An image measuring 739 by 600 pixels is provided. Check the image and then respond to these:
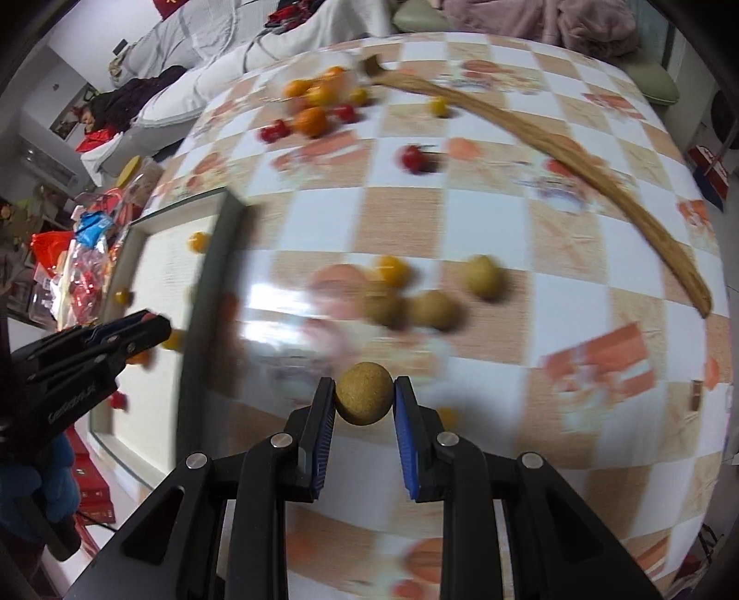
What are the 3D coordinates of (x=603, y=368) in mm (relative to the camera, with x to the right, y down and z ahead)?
(160, 35, 135)

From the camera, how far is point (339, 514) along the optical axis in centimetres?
15.8

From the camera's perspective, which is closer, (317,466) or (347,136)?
(317,466)

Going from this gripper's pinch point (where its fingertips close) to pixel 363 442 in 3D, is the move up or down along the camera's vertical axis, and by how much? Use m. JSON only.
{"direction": "down", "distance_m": 0.045}

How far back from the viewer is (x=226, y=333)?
220 mm

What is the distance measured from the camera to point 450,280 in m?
0.18

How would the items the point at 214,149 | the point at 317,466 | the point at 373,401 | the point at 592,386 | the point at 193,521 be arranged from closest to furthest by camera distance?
the point at 193,521 < the point at 317,466 < the point at 373,401 < the point at 592,386 < the point at 214,149

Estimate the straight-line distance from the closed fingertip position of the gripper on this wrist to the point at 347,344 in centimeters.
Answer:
6.3

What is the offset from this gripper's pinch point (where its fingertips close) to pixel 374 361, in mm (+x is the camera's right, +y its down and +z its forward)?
(7, -6, 52)

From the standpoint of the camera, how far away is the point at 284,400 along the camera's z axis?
7.53 inches

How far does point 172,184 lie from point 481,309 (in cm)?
44.8

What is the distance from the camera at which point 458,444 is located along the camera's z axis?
0.07 metres

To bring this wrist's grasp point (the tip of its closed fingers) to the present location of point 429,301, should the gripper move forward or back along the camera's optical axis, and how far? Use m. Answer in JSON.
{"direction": "forward", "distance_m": 0.032}

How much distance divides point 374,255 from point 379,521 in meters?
0.19

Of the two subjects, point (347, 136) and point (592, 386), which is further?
point (347, 136)

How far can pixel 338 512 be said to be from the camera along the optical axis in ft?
0.52

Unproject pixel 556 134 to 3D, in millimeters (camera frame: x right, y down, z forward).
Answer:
(189, -176, 185)

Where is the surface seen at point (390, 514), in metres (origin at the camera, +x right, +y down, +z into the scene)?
(0.018, 0.130, 0.150)

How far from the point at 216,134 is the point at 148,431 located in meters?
0.42

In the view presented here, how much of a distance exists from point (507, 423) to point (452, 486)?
11.5 cm

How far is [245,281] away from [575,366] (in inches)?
10.25

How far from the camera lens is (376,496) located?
15.6cm

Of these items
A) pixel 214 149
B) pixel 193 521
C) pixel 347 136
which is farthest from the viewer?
pixel 214 149

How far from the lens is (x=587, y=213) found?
16.2 centimetres

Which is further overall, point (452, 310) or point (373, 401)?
point (452, 310)

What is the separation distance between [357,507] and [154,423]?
219mm

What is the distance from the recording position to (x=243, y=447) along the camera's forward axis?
0.19m
